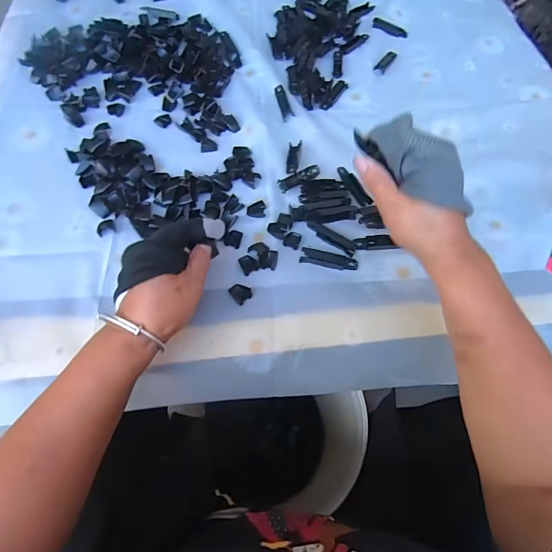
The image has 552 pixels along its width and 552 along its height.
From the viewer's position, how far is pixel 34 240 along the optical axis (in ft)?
1.40

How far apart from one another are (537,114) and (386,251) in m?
0.36

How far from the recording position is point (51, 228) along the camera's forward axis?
433 millimetres

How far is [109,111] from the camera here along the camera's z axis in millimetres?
518

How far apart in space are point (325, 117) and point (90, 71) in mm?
354

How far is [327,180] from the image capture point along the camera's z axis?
0.47m

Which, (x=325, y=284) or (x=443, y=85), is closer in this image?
(x=325, y=284)

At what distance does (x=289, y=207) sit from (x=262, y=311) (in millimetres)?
138

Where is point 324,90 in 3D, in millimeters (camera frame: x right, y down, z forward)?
(70, -267, 526)

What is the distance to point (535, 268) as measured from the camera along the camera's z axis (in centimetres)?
42.3

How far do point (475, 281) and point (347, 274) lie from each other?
0.15 meters

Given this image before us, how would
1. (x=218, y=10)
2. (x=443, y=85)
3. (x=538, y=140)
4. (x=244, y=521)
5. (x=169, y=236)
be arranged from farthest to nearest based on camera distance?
(x=218, y=10) > (x=443, y=85) > (x=538, y=140) > (x=169, y=236) > (x=244, y=521)

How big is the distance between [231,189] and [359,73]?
0.30m

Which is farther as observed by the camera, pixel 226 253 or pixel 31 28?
pixel 31 28

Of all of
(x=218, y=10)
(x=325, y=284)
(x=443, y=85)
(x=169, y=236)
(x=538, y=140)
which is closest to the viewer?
(x=169, y=236)

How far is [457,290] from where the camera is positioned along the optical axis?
29.2 centimetres

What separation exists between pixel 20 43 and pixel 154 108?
0.834 ft

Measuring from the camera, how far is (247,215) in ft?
1.46

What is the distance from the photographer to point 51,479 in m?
0.26

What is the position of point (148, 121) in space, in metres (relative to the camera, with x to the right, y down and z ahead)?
(-0.177, -0.214, 0.512)

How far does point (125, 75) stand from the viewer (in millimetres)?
542

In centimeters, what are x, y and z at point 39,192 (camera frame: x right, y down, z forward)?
(-28.7, -10.1, 45.4)
